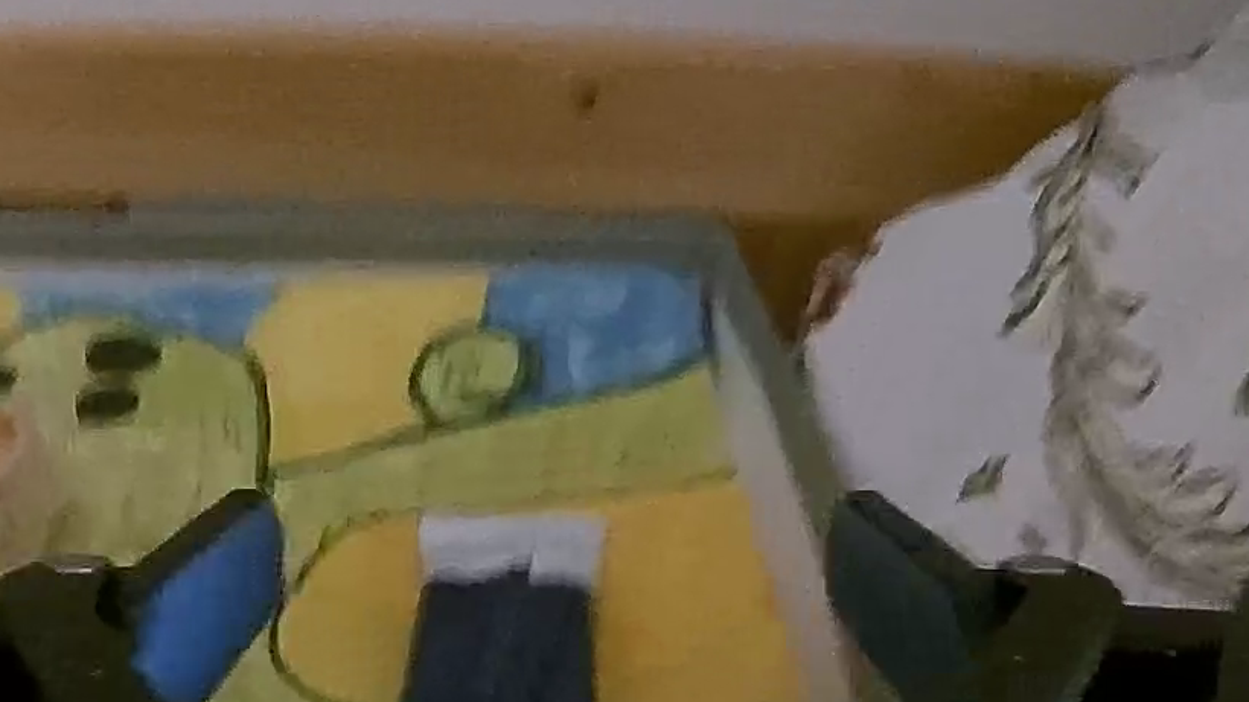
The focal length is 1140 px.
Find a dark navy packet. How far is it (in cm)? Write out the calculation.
Position in the image: (498, 689)
Endpoints: (408, 667), (593, 667)
Apparent size = 593 − 408 = 185 px
Real size ≈ 3.5 cm
Depth = focal length × real size / apparent size = 1140 × 3.5 / 185 = 21.6 cm
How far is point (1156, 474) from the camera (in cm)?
20.3
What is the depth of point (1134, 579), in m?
0.194
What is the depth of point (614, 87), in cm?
34.7
